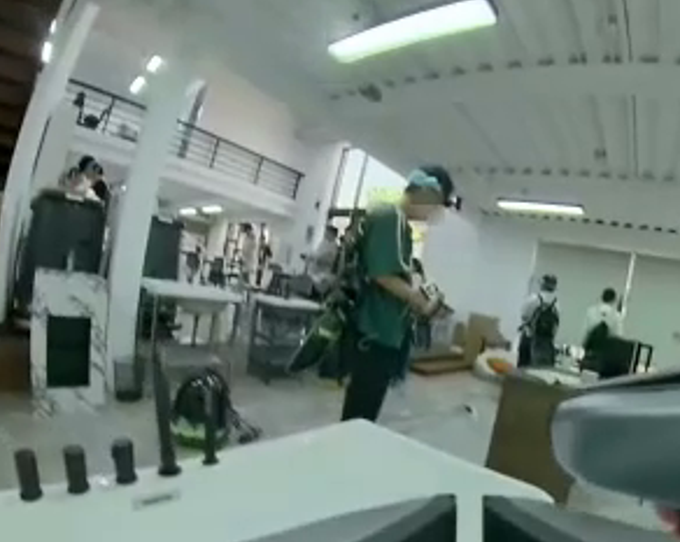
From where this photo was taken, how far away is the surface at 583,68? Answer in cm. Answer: Roughly 184.1 cm.
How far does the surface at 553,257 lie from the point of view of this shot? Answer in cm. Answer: Roughly 448.6 cm.
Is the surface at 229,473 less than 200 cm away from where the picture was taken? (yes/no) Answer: Yes.
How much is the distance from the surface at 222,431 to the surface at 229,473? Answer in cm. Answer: Roughly 133.7 cm.
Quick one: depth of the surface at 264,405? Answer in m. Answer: Roughly 2.790 m.
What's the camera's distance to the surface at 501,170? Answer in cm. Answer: Roughly 394.5 cm.
